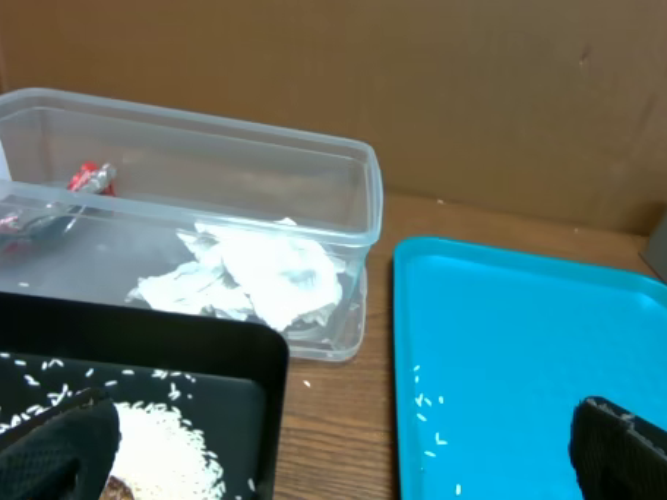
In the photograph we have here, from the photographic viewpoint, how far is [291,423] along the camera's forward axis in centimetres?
29.5

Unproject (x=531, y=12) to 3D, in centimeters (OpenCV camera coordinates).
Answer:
(21.0, -25.2, 49.4)

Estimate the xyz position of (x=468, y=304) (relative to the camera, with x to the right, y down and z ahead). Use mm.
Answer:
(122, 49, 425)

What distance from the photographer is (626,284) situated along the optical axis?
485 mm

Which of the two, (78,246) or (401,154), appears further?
(401,154)

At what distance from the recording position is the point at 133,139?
0.440 metres

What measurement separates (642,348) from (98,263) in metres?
0.445

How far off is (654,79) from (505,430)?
450mm

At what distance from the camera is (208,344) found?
11.93 inches

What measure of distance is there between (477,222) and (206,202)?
1.045 ft

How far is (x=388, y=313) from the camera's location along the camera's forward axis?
1.316 ft

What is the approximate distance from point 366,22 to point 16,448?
0.531 m

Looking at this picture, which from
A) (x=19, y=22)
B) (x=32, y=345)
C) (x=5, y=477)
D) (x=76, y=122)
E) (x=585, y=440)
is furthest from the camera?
(x=19, y=22)

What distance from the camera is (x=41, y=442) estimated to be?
73mm

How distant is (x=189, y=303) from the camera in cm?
35.0

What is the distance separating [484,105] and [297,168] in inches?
10.04

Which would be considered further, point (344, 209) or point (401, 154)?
point (401, 154)

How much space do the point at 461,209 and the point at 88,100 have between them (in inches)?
16.87

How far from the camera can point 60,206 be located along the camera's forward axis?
290 mm

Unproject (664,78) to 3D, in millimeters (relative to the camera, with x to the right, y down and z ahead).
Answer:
(372, -193, 517)

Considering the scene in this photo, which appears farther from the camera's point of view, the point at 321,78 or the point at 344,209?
the point at 321,78

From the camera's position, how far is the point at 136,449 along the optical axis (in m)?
0.261

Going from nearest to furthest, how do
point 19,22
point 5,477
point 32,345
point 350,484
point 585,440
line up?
point 5,477
point 585,440
point 350,484
point 32,345
point 19,22
